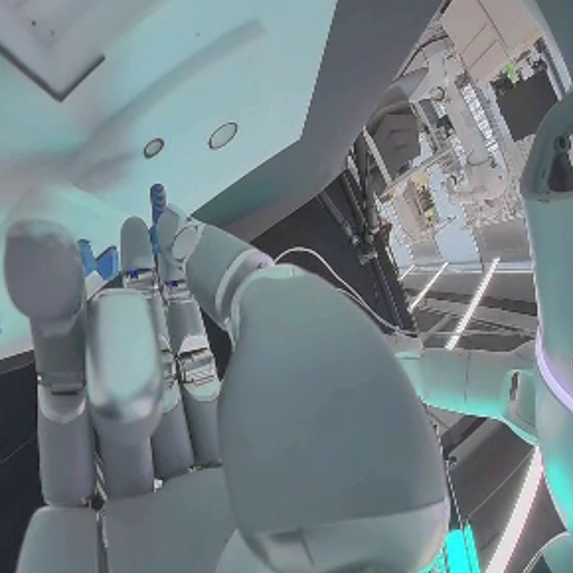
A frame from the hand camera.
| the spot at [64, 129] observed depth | 0.077 m |
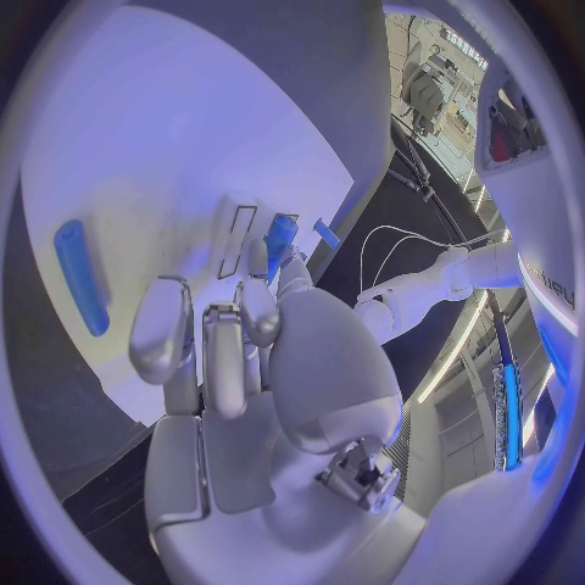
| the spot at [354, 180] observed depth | 0.277 m |
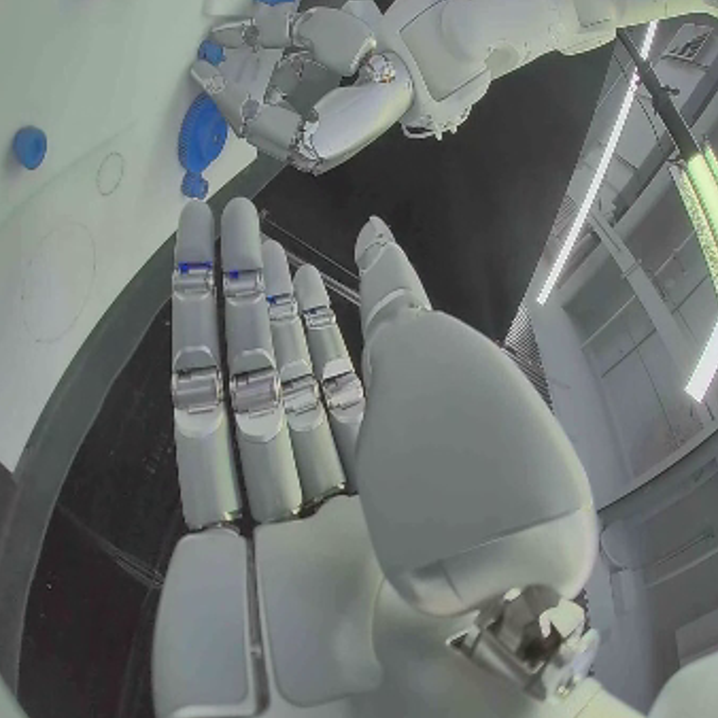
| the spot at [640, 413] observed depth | 1.533 m |
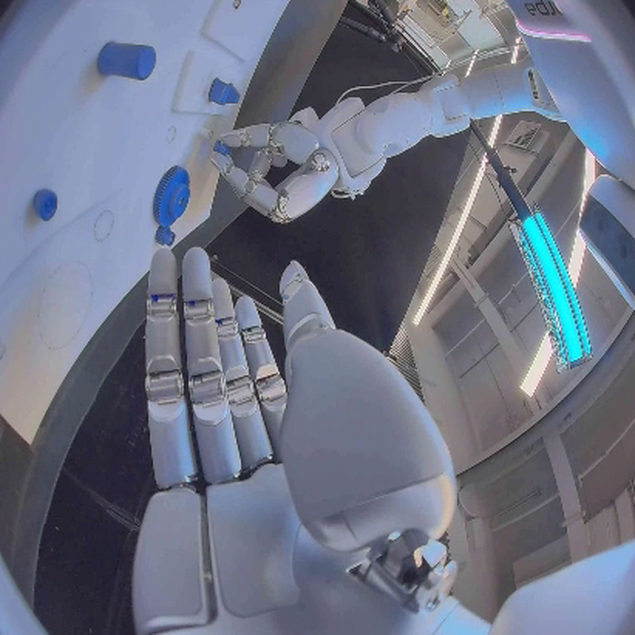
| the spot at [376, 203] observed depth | 0.923 m |
